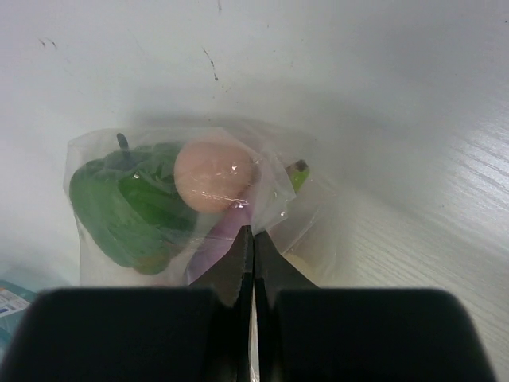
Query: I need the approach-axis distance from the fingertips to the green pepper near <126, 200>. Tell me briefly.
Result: About 0.041 metres, forward only.
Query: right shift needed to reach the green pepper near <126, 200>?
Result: no
